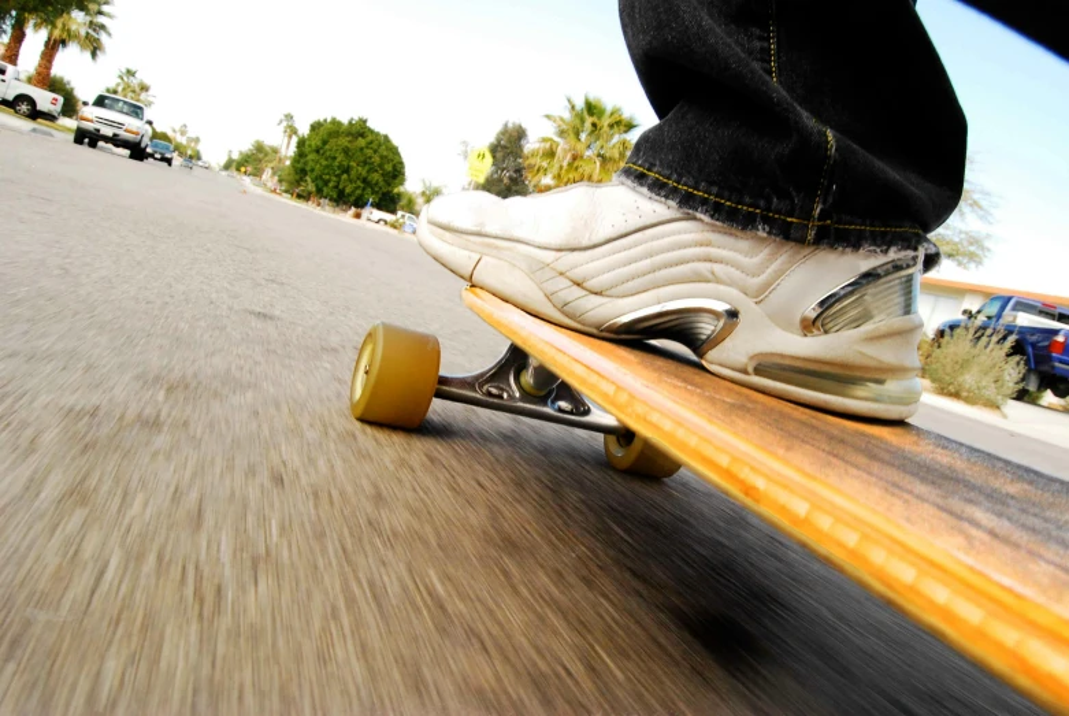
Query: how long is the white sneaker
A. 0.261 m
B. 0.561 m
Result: A.
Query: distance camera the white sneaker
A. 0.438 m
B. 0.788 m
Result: A.
